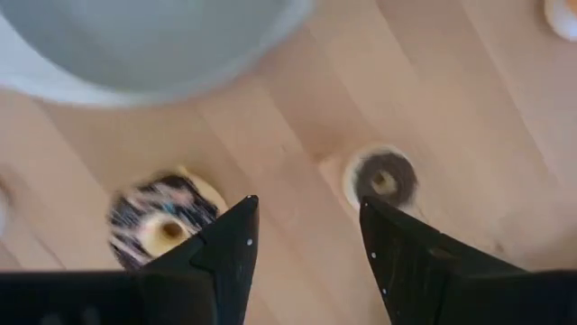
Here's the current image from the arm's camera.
If this photo were printed across a two-page spread, which page would the small dark-iced mini donut located at (383,179) be on, left or right? Answer in JSON.
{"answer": "right"}
Viewed from the camera, which direction does the brown sprinkled donut located at (162,221) move if it trades places with the small dark-iced mini donut located at (383,179): right or left? Answer in JSON.
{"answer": "right"}
